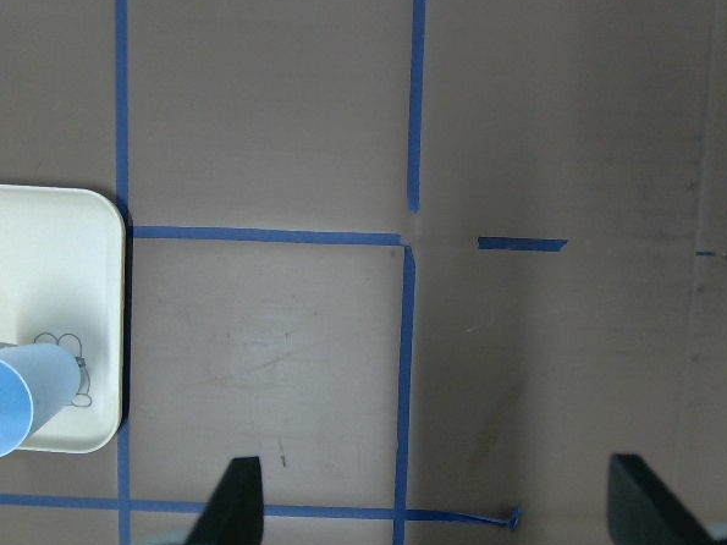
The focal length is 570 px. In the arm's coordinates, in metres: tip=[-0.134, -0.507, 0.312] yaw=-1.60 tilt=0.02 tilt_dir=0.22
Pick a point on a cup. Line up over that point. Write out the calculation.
Cup: pixel (39, 373)
Going straight down, the gripper lands at: (410, 294)
Offset right in the picture: about -0.278 m
Offset up in the picture: about -0.047 m
Picture right, in the arm's axes = (cos(yaw), sin(yaw)) = (cos(-1.60), sin(-1.60)) = (-0.029, -1.000)
Picture up, in the arm's axes = (-sin(yaw), cos(yaw)) = (1.000, -0.029)
Move = offset right * picture right + offset up * picture up = -0.278 * (-0.029, -1.000) + (-0.047) * (1.000, -0.029) = (-0.039, 0.279) m
Target = tip + move = (-0.134, -0.507) + (-0.039, 0.279) = (-0.173, -0.228) m
Distance to move = sqrt((-0.039)^2 + 0.279^2) = 0.282 m
Already lined up (within 0.02 m)? 0.282 >= 0.02, so no
